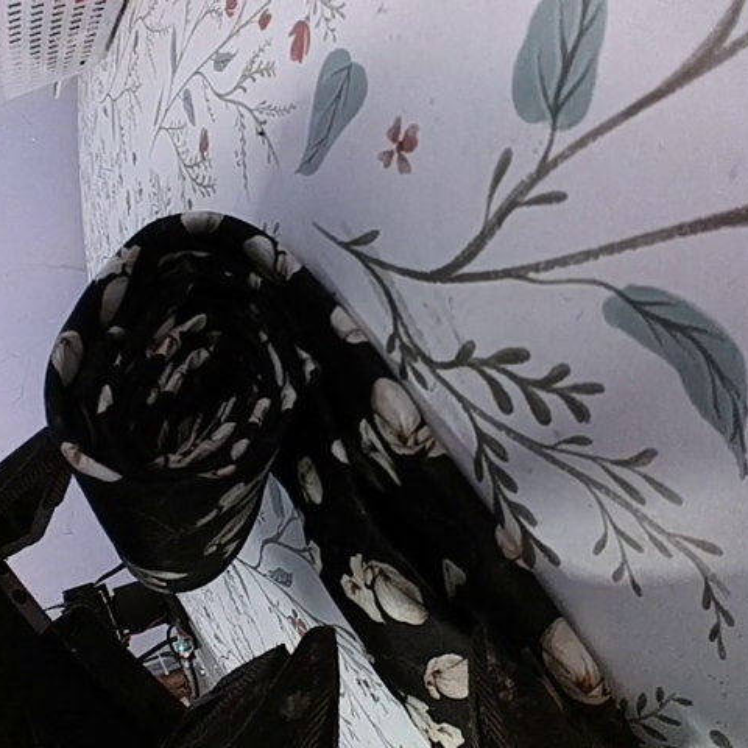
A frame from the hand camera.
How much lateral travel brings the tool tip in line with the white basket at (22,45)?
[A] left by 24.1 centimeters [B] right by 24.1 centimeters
[A] left by 24.1 centimeters
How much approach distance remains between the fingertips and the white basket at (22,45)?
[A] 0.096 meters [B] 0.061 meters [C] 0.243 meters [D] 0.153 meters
[C] 0.243 meters
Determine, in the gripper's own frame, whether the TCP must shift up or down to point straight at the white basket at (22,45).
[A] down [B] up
[B] up
